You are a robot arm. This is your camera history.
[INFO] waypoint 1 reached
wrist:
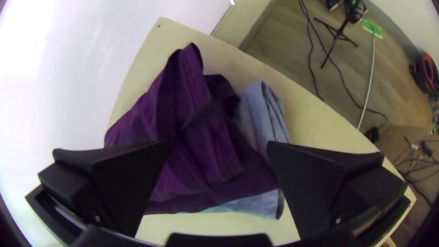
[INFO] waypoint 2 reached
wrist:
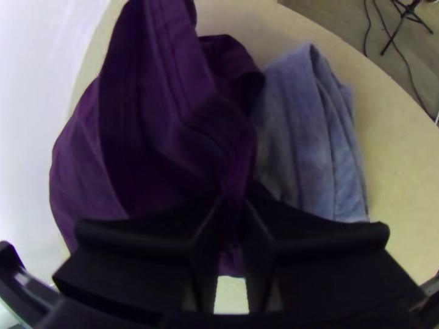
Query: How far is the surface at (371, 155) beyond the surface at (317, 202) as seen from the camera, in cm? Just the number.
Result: 2.2
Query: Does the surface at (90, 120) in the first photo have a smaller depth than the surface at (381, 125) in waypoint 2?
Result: no
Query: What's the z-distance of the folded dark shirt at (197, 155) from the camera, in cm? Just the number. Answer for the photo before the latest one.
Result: 14.7
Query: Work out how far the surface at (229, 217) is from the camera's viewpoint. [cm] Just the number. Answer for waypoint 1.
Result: 21.6
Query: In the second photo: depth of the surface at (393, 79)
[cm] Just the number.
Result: 69.7
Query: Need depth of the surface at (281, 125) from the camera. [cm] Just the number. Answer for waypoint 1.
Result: 16.2
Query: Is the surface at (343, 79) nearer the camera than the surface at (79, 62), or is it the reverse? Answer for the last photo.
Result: surface at (343, 79)
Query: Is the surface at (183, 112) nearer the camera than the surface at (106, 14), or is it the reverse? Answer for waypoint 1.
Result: surface at (183, 112)
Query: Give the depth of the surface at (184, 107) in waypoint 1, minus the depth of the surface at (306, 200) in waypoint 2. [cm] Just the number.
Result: 5.1
